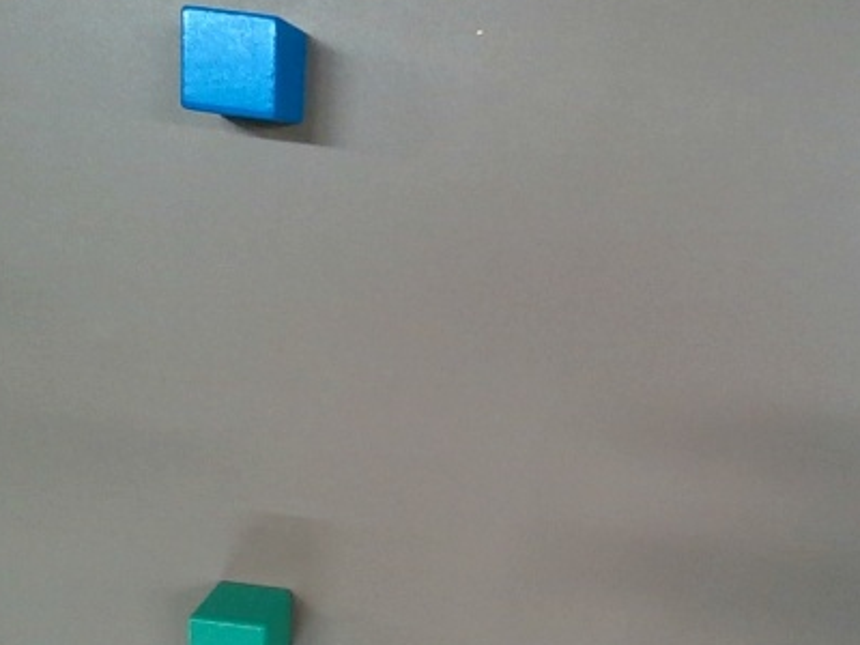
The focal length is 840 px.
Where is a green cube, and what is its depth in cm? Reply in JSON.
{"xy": [241, 624], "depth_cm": 50.7}
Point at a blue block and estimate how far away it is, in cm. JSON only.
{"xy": [241, 59], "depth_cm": 41.7}
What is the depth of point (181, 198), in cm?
48.4
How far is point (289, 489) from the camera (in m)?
0.532
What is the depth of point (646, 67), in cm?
45.6
